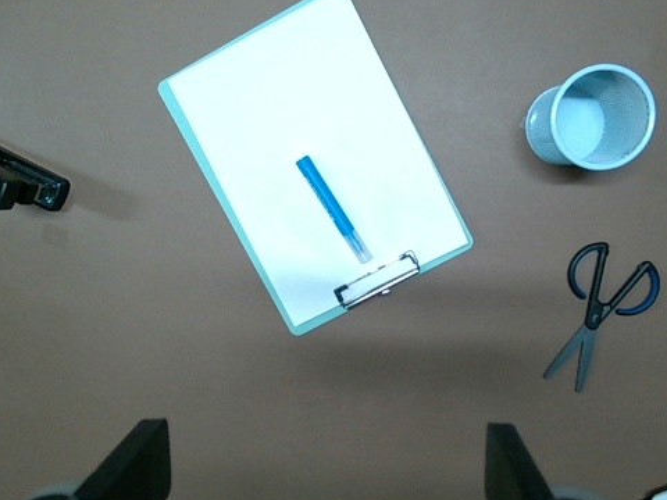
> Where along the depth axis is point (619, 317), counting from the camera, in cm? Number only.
55.5
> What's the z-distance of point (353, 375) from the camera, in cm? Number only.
59.6
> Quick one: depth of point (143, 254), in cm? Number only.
60.6
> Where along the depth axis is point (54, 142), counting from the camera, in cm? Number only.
60.2
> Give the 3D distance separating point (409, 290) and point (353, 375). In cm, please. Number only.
11.3
